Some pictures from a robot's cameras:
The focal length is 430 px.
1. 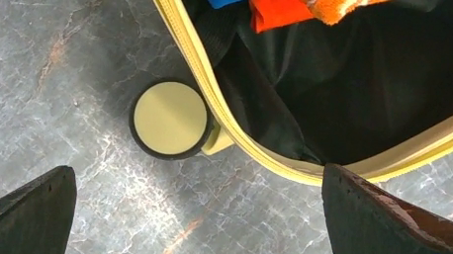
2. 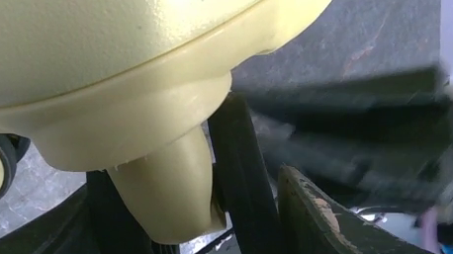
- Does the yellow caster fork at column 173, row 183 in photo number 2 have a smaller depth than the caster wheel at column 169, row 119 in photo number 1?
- Yes.
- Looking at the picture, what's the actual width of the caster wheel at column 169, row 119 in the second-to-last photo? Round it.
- About 5 cm.
